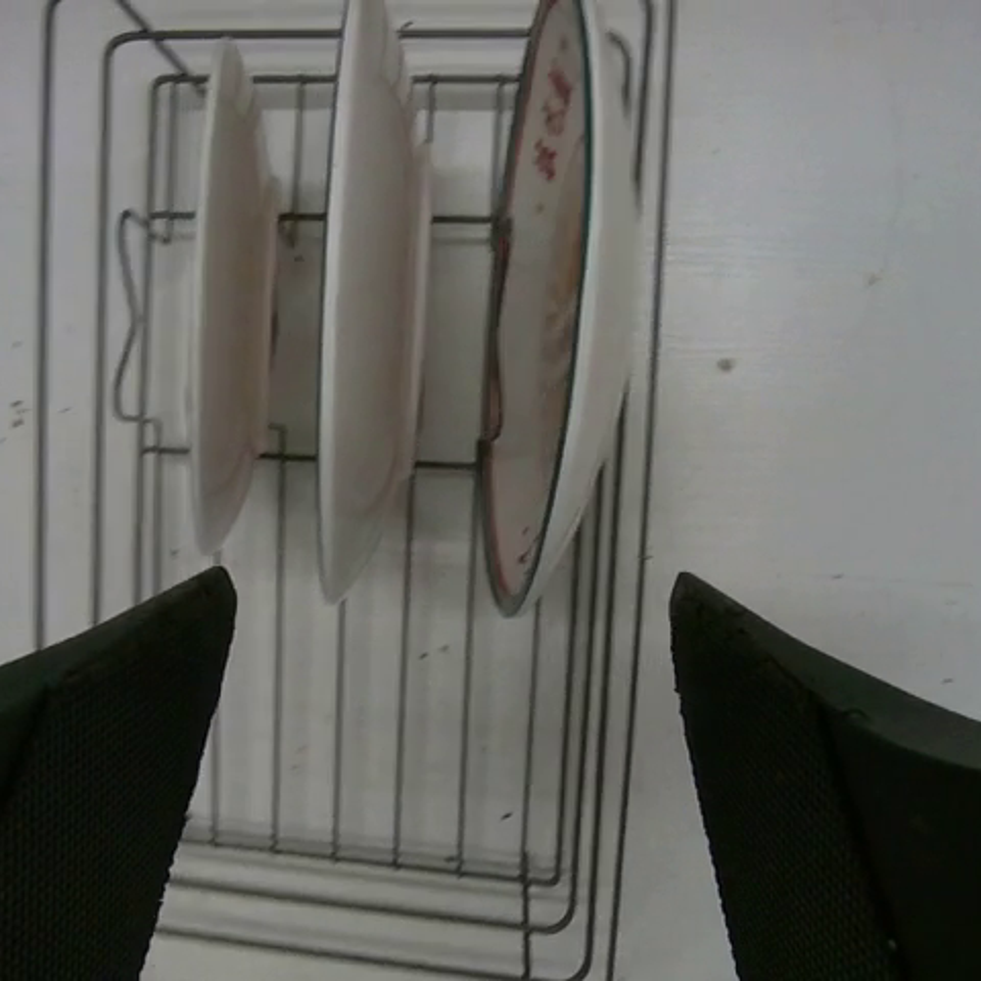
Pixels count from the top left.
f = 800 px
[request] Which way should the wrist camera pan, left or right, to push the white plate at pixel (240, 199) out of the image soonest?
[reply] right
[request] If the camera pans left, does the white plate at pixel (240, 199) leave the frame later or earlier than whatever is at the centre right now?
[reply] later
